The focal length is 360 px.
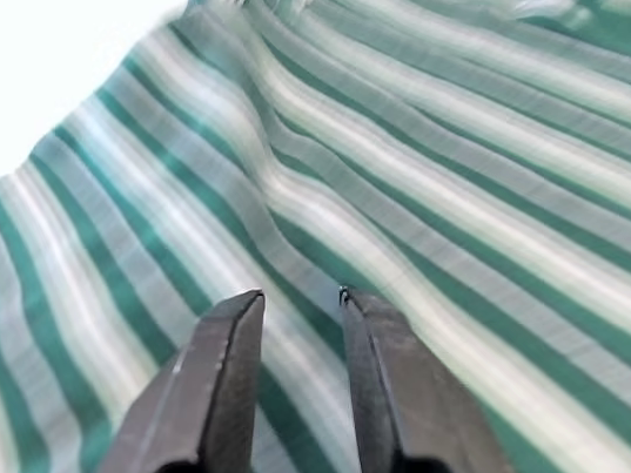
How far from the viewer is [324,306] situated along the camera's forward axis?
0.113m

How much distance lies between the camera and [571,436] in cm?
9.9

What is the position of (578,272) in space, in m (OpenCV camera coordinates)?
(0.090, 0.013, 0.122)

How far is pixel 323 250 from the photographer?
12.3cm

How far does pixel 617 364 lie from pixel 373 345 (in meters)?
0.091

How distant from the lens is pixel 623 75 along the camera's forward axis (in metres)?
0.174

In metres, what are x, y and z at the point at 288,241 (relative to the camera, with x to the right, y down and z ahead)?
(-0.010, 0.002, 0.126)

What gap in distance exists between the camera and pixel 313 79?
182 millimetres

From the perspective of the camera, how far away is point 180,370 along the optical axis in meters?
0.063

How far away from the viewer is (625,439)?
9.7 cm

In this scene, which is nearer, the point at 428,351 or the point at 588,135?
the point at 428,351

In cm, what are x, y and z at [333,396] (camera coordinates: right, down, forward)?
(0.5, 4.5, 9.9)

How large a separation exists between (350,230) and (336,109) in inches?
2.84

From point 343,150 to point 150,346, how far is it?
107mm

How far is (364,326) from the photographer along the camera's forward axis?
0.243 feet

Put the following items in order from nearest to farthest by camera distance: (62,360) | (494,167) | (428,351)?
(428,351) → (62,360) → (494,167)

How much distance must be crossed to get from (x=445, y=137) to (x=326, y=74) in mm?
69

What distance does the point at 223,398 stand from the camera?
6.0 centimetres

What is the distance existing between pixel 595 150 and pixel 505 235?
0.205 ft

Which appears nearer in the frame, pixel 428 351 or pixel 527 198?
pixel 428 351

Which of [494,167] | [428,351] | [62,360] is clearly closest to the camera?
[428,351]

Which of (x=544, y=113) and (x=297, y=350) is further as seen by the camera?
(x=544, y=113)

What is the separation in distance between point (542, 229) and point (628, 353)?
0.155 feet
